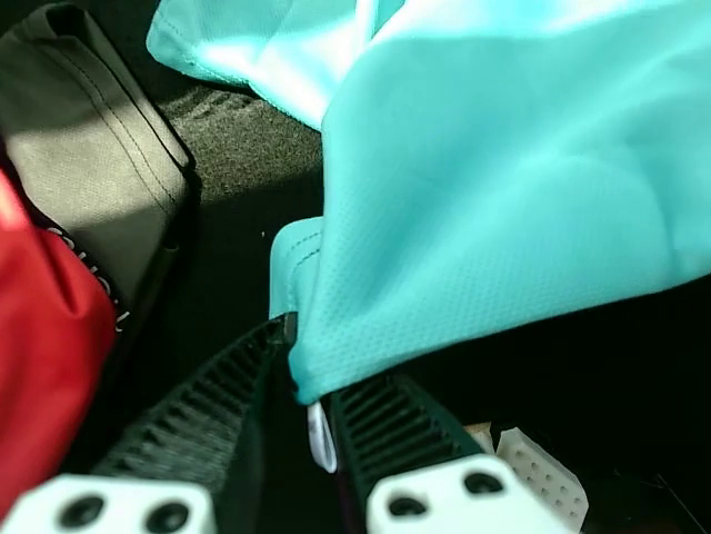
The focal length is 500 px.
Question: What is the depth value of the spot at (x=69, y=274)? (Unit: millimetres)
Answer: about 225 mm

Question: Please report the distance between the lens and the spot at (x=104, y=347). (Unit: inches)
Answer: about 9.2 in

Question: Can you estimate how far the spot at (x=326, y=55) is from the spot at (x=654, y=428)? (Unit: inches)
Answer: about 9.6 in

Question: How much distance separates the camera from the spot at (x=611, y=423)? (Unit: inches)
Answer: about 10.1 in

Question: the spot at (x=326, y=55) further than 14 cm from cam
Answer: yes

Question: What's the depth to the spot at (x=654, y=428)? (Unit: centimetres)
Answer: about 25.5 cm

